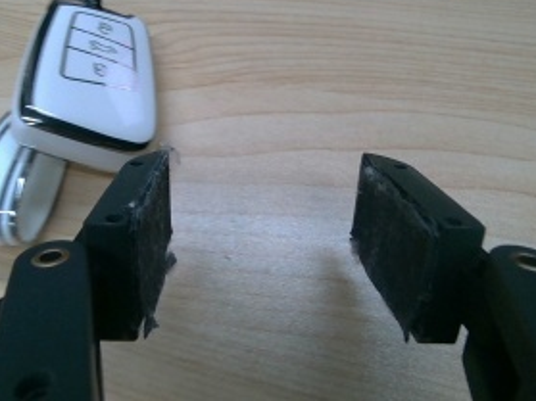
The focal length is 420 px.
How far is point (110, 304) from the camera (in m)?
0.07
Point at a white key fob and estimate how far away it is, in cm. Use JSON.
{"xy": [85, 102], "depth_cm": 11.5}
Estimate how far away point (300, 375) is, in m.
0.10
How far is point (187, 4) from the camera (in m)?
0.18
